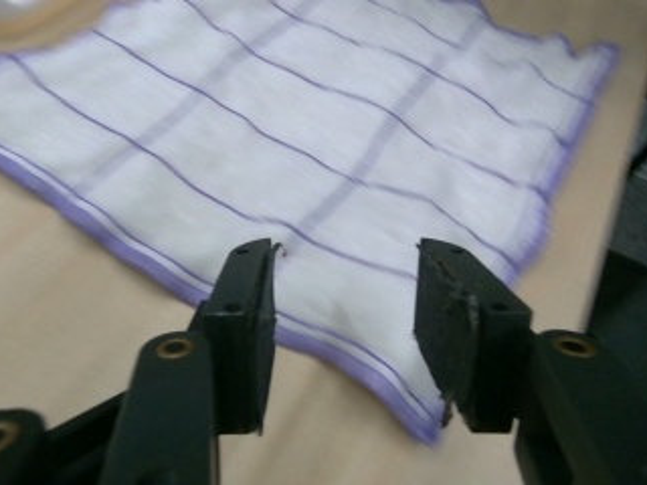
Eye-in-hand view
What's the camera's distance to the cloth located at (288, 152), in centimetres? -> 20.8
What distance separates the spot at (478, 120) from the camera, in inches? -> 9.3
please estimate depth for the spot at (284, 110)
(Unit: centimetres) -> 22.2
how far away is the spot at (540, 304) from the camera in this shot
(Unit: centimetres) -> 18.5
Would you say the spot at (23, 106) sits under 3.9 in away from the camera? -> No.
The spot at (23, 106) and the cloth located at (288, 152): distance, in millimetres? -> 128
